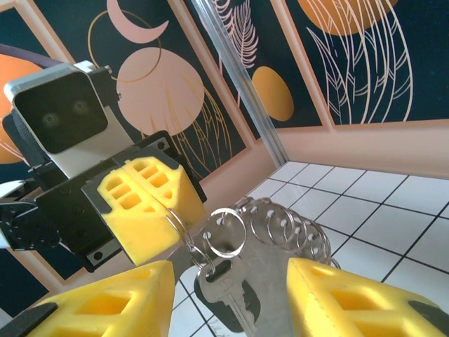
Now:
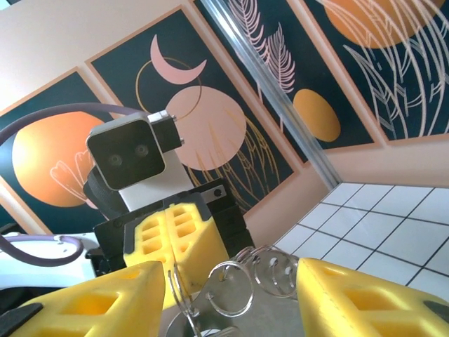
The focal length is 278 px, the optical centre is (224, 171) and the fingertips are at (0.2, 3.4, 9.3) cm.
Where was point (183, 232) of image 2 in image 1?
[157, 182]
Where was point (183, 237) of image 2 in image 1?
[161, 187]
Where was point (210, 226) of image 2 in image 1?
[182, 173]
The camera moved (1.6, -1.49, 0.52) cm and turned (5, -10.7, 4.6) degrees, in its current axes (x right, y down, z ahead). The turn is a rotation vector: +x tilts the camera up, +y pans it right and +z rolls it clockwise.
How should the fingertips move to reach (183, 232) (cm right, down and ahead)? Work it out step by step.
Same point in image 1: (157, 182)
Lens distortion: small
With the camera's turn undone = (157, 182) rotated by (-5, 10.7, -4.6) degrees = (212, 209)
Disparity in x = 212 − 183 = 29 px
Pixels from centre = 212 − 224 = -12 px
Depth = (focal length × move right − pixels from centre × move ahead) / disparity = (278 × 1.6 − (-12) × 0.52) / 29 = (444.8 − (-6.24)) / 29 = 451.04 / 29 = 15.6 cm
Right of the camera = (x − centre x) × depth / focal length = (183 − 224) × 15.6 / 278 = -2.3 cm
Down from the camera = (y − centre y) × depth / focal length = (232 − 171) × 15.6 / 278 = 3.4 cm
From the fingertips = (right, down, depth) − fingertips = (-2.3, 3.4, 15.6) − (0.2, 3.4, 9.3) = (-2.5, 0.0, 6.3) cm
Would closing now pinch that exact spot? no
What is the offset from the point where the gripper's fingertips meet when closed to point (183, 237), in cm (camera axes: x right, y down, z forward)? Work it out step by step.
Same point in image 1: (161, 187)
Lens distortion: small
With the camera's turn undone = (161, 187) rotated by (-5, 10.7, -4.6) degrees = (216, 214)
Disparity in x = 216 − 183 = 33 px
Pixels from centre = 216 − 224 = -8 px
Depth = (focal length × move right − pixels from centre × move ahead) / disparity = (278 × 1.6 − (-8) × 0.52) / 33 = (444.8 − (-4.16)) / 33 = 448.96 / 33 = 13.6 cm
Right of the camera = (x − centre x) × depth / focal length = (183 − 224) × 13.6 / 278 = -2.0 cm
Down from the camera = (y − centre y) × depth / focal length = (237 − 171) × 13.6 / 278 = 3.2 cm
From the fingertips = (right, down, depth) − fingertips = (-2.0, 3.2, 13.6) − (0.2, 3.4, 9.3) = (-2.2, -0.2, 4.3) cm
Would closing now pinch that exact spot? no
